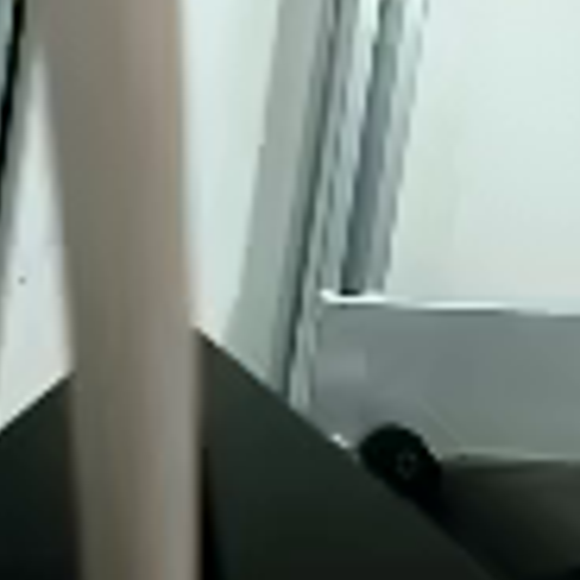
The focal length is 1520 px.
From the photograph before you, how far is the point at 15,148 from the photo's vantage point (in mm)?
348

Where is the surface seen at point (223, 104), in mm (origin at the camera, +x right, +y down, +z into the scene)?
(-16, -45, 368)

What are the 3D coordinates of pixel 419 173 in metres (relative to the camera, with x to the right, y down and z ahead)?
(0.033, -0.030, 0.393)

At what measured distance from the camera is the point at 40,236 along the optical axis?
0.35 meters

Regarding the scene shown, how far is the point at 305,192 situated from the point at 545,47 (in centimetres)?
7.7

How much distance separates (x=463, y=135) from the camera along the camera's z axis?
396mm

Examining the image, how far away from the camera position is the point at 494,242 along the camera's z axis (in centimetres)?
40.6

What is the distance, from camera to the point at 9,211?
0.35m

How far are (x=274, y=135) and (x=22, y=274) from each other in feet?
0.23

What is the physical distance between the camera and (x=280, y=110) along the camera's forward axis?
37.4 cm

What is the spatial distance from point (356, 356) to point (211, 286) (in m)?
0.04

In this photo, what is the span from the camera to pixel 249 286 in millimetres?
380

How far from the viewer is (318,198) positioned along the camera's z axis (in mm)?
379

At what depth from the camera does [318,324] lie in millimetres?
381

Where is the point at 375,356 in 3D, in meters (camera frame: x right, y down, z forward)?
(0.021, 0.016, 0.388)

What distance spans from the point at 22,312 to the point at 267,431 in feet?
0.89

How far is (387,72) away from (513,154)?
0.148ft

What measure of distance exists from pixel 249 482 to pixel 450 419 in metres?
0.32
